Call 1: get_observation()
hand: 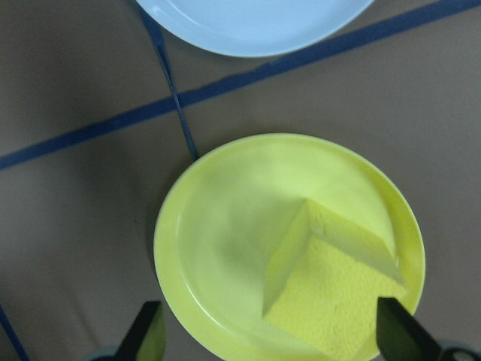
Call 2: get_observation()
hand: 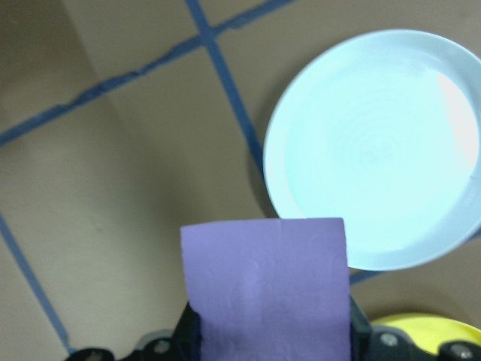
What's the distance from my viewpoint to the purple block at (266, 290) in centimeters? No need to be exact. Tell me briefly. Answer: 13 cm.
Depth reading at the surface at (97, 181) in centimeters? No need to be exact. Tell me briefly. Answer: The depth is 30 cm.
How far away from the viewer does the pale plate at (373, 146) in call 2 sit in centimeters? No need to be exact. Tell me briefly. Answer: Looks like 28 cm.
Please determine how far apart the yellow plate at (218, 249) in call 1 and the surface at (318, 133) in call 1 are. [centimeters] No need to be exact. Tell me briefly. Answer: Approximately 12 cm.
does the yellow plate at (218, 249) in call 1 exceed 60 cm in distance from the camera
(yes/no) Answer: No.
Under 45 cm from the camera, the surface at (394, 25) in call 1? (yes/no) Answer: Yes.
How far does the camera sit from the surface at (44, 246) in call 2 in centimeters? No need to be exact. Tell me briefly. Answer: About 32 cm from the camera.
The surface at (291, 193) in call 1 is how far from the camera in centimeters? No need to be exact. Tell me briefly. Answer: It's 25 cm away.
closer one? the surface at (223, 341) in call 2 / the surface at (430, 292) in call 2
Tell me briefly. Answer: That would be the surface at (223, 341) in call 2.
